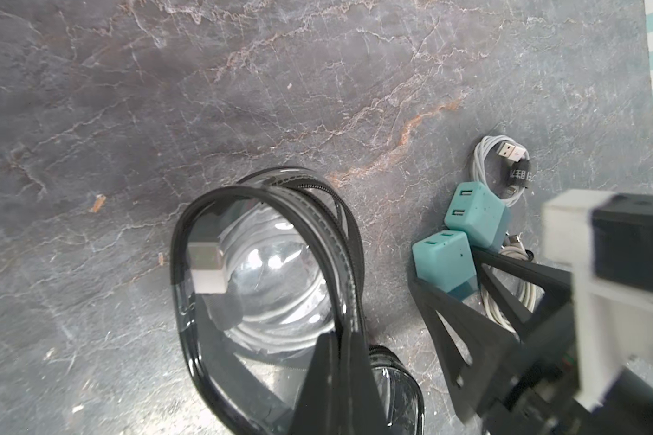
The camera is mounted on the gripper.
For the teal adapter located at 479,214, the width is 5 cm.
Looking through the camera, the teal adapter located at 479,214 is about 25 cm away.
